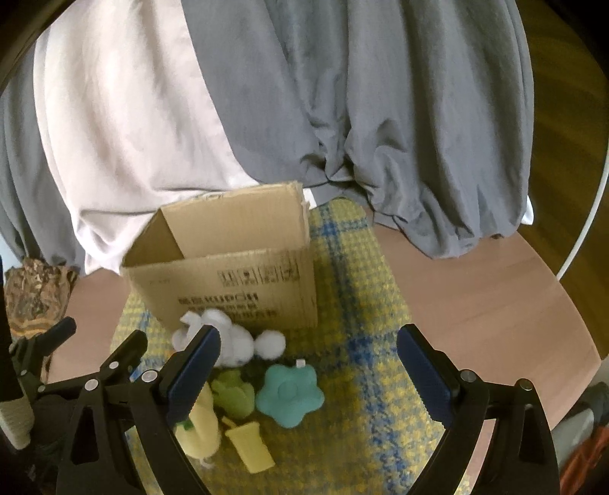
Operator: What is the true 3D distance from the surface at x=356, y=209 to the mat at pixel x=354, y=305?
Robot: Approximately 26.8 cm
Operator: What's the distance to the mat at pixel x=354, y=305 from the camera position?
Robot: Approximately 34.4 cm
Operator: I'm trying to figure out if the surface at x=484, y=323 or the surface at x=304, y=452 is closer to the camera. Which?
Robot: The surface at x=304, y=452
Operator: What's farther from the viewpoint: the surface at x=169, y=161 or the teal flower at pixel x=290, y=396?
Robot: The surface at x=169, y=161
